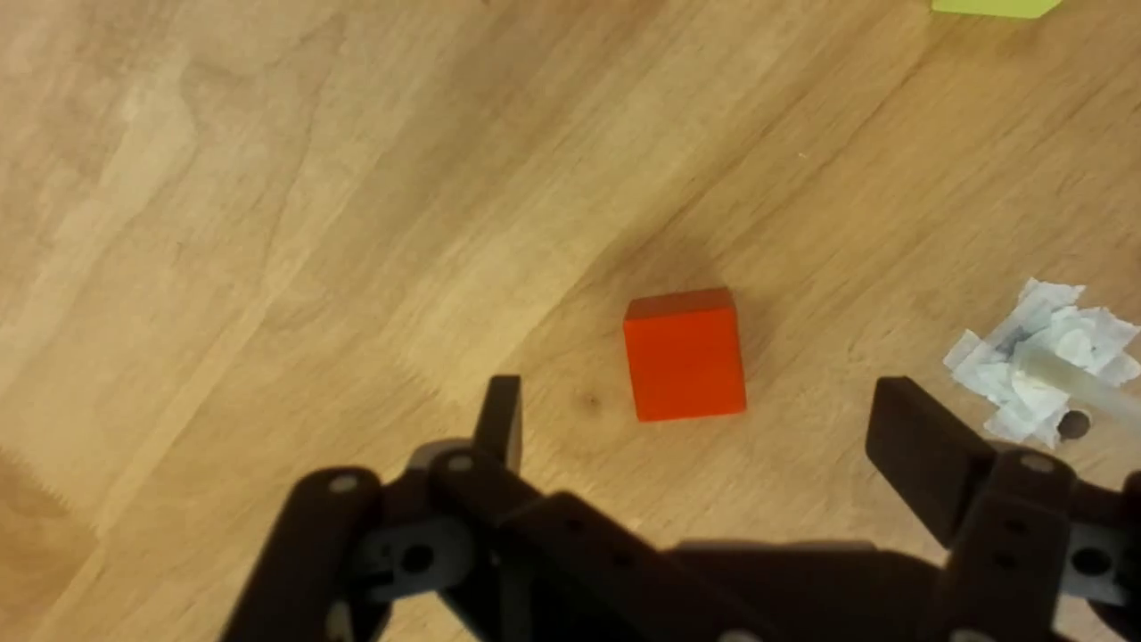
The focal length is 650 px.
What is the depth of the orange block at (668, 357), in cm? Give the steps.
Actual size: about 3.2 cm
Edges: (628, 363), (740, 349)
Size in the image = sqrt((740 - 628)^2 + (363 - 349)^2) = 113 px
Depth = focal length * actual size / size in the image = 650 * 3.2 / 113 = 18.4 cm
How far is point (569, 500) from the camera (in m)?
0.097
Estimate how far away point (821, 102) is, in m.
0.193
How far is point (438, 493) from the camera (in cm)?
11.0
